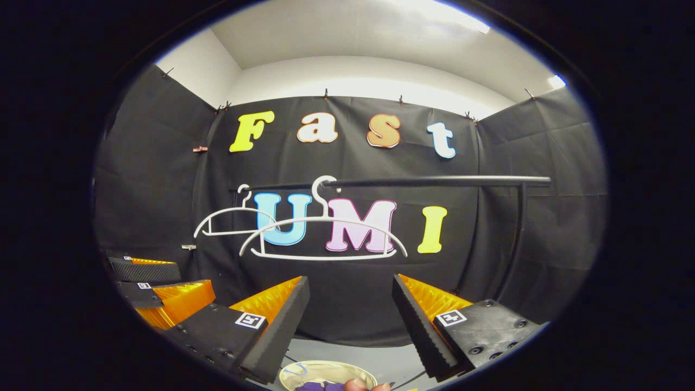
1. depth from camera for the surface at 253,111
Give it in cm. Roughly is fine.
It's 88 cm away.
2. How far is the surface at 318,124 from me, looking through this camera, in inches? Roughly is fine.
Roughly 35 in from the viewpoint.
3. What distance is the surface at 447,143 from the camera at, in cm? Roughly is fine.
It's 95 cm away.
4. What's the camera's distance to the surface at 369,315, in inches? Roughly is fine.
Estimated at 32 in.
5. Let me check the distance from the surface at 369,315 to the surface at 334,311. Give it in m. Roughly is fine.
That's roughly 0.21 m.
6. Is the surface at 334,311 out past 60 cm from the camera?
Yes.
